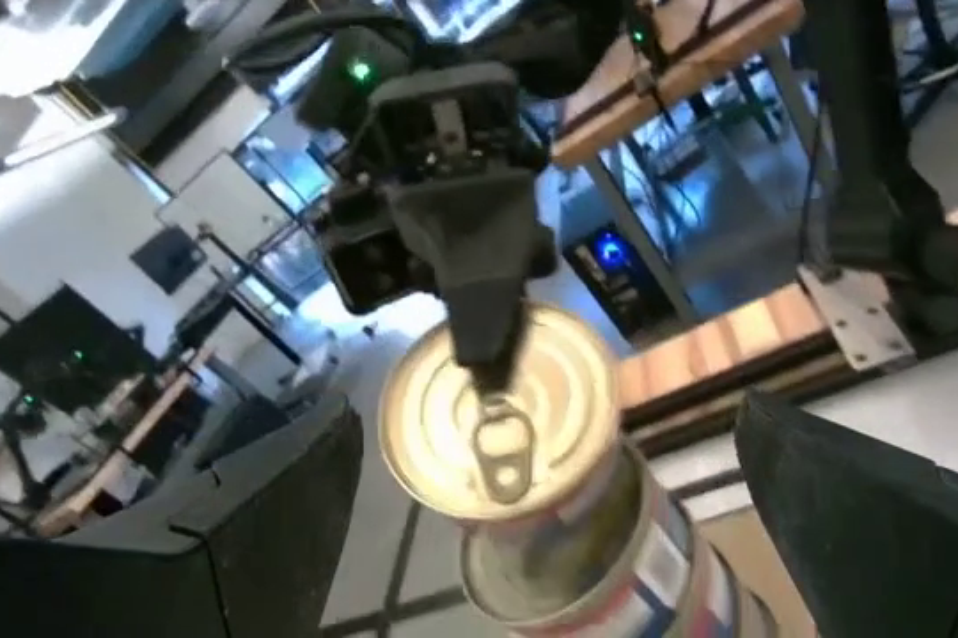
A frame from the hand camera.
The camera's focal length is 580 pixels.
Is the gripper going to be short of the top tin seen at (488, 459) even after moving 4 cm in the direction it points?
Yes.
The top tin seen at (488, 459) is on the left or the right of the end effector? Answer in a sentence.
To grasp the top tin seen at (488, 459), the jaws have to slide left.
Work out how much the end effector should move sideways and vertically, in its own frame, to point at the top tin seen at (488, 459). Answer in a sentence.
The alignment correction needed for the top tin seen at (488, 459) in gripper coordinates is 1.3 cm to the left and 4.7 cm down.
